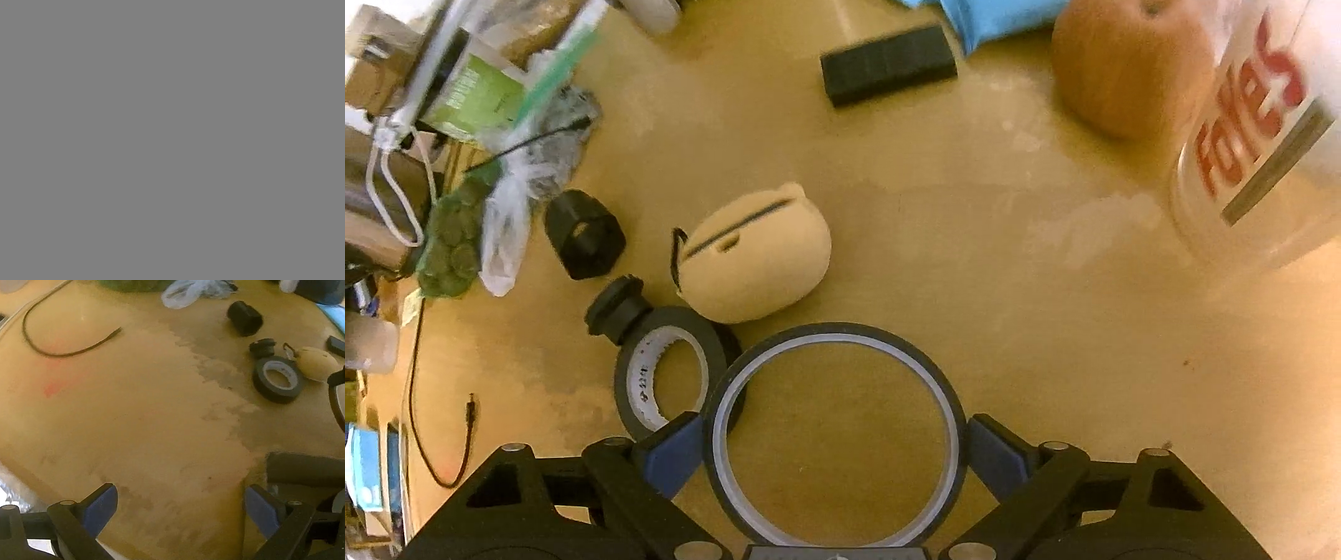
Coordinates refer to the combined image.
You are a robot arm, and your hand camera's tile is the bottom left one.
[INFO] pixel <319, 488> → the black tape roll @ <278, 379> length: 7in
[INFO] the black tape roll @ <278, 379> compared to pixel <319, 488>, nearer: pixel <319, 488>
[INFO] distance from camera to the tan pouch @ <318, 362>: 13in
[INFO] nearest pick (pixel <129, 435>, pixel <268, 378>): pixel <129, 435>
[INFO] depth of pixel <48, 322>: 15in
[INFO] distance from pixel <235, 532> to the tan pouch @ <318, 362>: 10in
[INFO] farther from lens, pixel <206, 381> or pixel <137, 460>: pixel <206, 381>
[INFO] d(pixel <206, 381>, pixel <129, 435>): 5in
